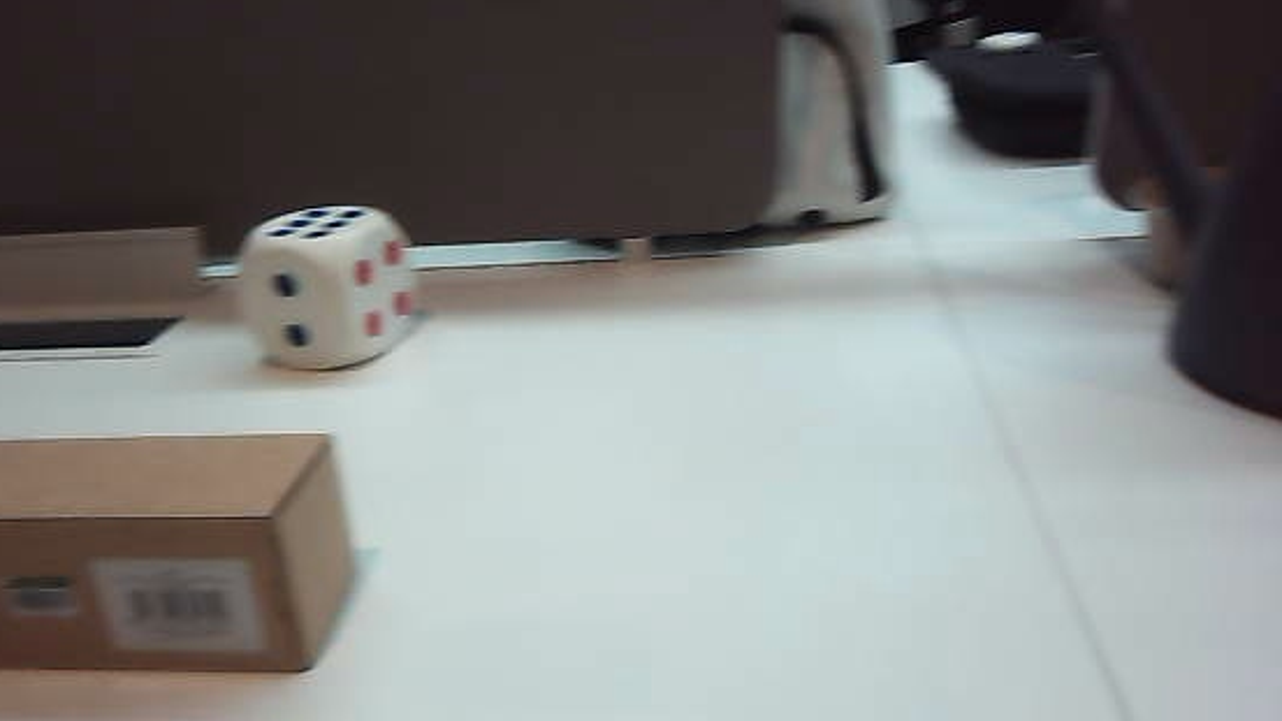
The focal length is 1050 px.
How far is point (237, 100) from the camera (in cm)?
75.2
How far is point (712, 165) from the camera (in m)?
0.726
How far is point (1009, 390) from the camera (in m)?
0.536
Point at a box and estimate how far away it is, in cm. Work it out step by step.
Location: (73, 552)
Endpoints: (75, 441), (75, 666)
Apparent size = 666 - 441 = 225 px
Real size ≈ 8.8 cm
Distance from the camera = focal length × real size / apparent size = 1050 × 8.8 / 225 = 41.1 cm
